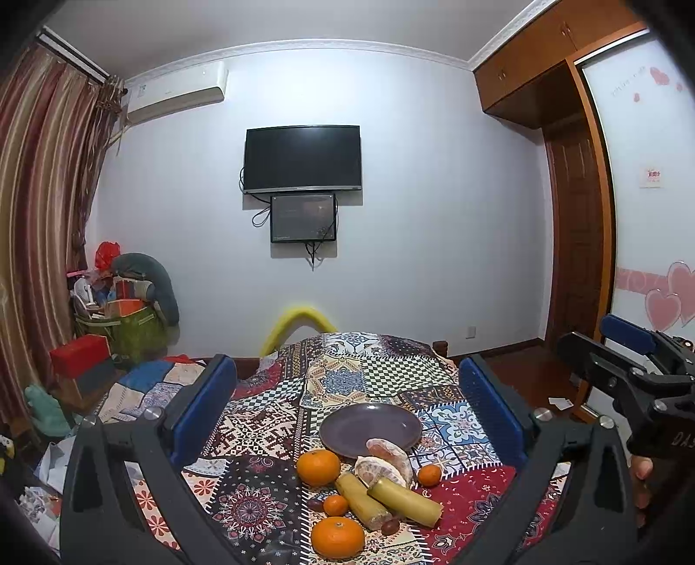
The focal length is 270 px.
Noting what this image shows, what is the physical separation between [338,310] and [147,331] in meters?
1.259

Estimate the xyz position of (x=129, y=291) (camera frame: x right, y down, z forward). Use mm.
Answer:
(-1363, 70, 1255)

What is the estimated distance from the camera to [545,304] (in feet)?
6.398

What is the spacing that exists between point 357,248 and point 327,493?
1.474 m

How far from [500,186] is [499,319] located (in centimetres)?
107.6

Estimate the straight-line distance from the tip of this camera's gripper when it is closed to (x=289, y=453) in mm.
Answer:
382

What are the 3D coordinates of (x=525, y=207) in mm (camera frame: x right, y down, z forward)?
(1487, -617, 1820)

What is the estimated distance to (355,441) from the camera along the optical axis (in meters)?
0.426

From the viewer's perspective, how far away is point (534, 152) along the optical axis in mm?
1771

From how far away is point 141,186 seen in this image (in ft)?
4.605

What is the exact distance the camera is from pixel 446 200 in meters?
1.717

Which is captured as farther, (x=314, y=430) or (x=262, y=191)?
(x=262, y=191)

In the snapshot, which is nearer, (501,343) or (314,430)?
(314,430)

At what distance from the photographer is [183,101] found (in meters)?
1.303

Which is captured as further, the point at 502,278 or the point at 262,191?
the point at 502,278

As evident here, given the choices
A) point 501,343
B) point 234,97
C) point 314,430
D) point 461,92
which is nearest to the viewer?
point 314,430

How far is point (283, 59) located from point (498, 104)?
165.0cm

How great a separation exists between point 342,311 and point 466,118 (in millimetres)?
1748

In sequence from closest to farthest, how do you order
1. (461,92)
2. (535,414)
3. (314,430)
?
(535,414) < (314,430) < (461,92)

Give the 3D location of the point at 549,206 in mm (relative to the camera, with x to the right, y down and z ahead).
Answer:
(1789, -662, 1809)

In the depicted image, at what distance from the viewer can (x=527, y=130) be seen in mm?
1735

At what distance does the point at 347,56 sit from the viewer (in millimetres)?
1468

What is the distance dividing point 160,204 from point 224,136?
63.9 cm

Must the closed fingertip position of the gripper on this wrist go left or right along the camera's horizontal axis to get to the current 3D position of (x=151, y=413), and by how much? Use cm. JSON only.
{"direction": "left", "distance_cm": 6.3}

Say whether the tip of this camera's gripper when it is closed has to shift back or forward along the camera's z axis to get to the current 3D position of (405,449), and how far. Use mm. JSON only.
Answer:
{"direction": "forward", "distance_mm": 247}

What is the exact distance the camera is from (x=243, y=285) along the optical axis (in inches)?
63.44

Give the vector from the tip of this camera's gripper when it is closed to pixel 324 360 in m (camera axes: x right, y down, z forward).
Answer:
(-0.069, 0.199, 0.629)
